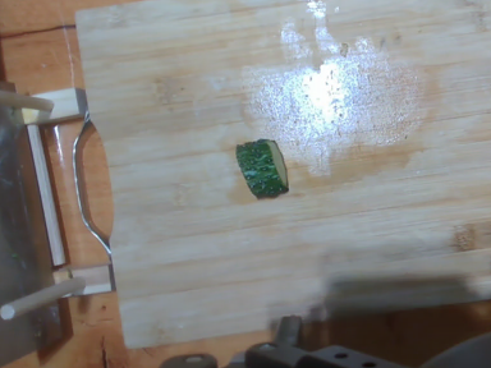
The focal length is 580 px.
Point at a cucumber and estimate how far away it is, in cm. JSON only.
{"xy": [260, 160], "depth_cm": 37.5}
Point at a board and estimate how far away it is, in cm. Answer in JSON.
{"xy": [385, 65], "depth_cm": 40.5}
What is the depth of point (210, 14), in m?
0.406
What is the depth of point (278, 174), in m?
0.379
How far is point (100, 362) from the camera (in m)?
0.431
